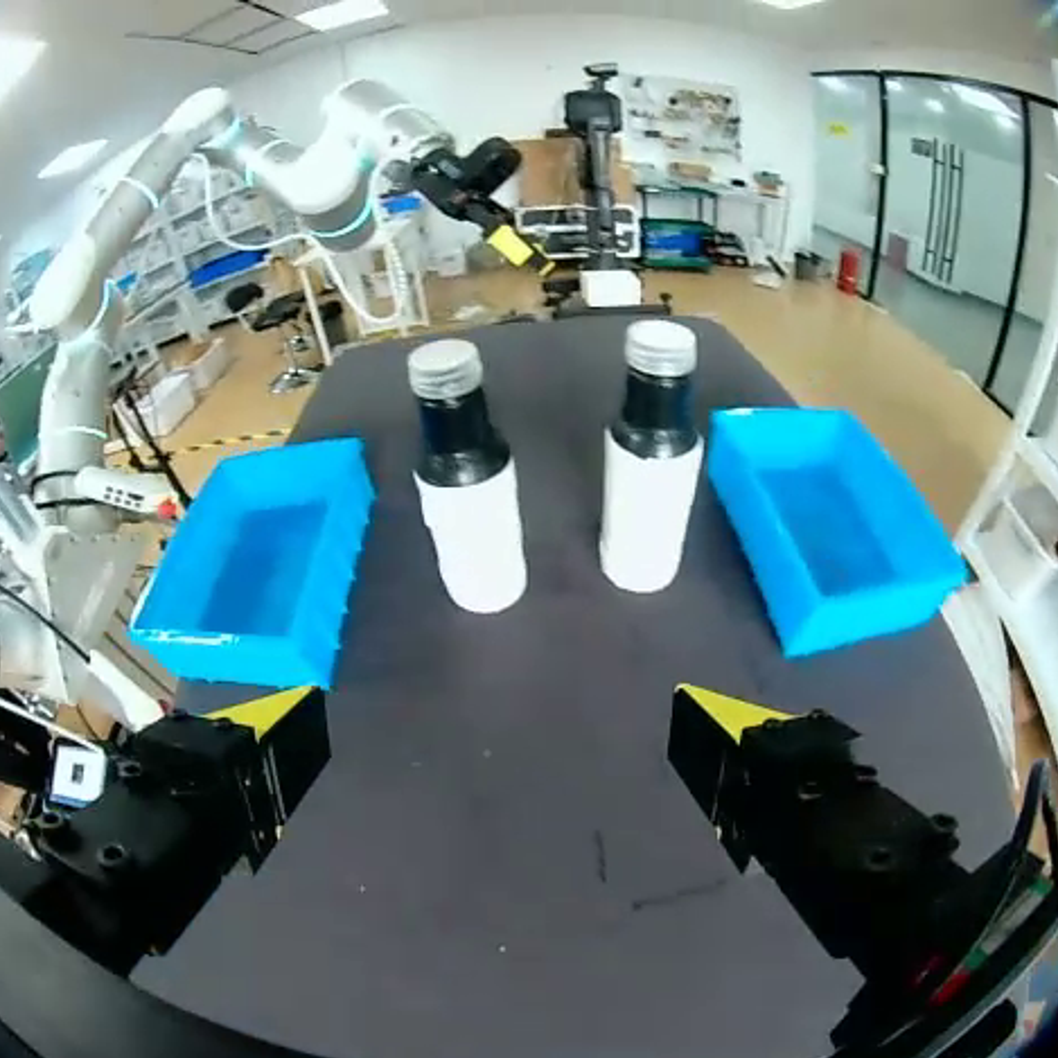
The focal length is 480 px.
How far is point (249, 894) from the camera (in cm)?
20.5
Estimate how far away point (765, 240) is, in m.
3.659
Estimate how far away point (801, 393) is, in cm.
198.9
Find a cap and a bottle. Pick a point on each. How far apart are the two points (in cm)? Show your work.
Cap: pixel (443, 366), depth ≈ 23.7 cm
Bottle: pixel (653, 441), depth ≈ 27.4 cm
Difference in the image plane ≈ 12.4 cm
Depth difference = 27.4 - 23.7 = 3.7 cm
Straight-line distance = √(difference in the image plane² + depth difference²) = √(12.4² + 3.7²) = 12.9 cm
